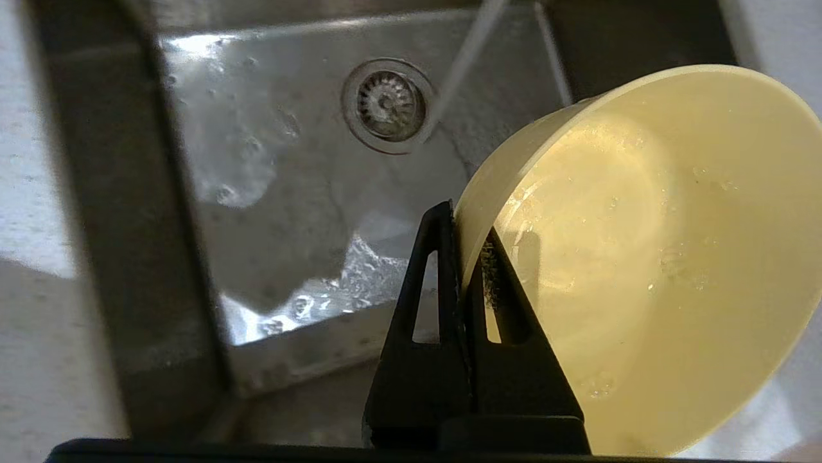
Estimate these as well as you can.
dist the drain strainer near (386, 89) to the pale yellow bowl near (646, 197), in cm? They're about 38 cm apart.
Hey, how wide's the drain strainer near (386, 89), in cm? That'd be about 10 cm.
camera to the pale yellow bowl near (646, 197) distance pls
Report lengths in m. 0.18 m from the camera.
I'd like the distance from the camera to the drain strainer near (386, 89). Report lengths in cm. It's roughly 50 cm from the lens.
